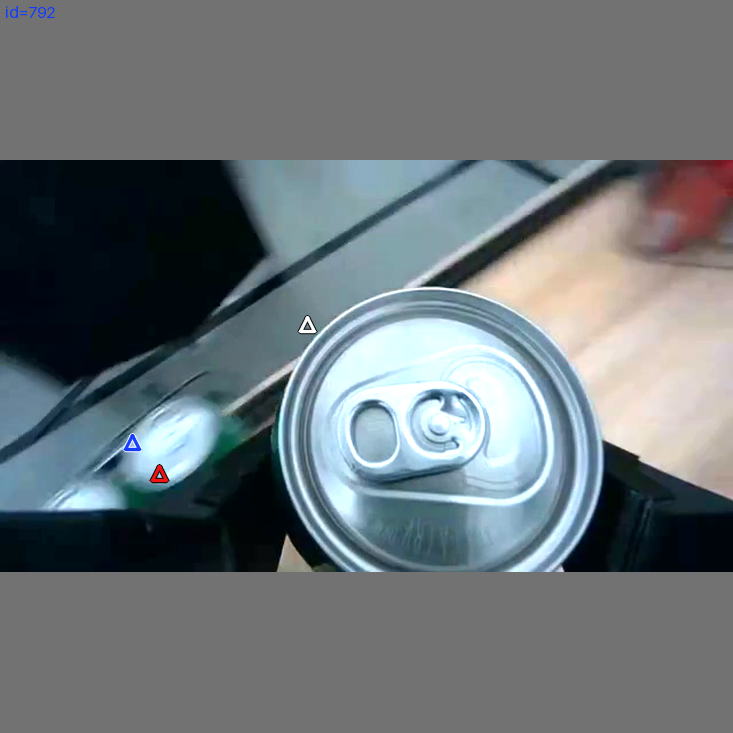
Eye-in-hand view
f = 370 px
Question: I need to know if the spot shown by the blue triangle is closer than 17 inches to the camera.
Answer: Yep.

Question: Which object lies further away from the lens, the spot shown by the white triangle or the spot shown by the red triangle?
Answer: The spot shown by the white triangle.

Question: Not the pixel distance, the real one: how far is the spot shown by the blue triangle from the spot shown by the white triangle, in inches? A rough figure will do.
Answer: Approx. 52 inches.

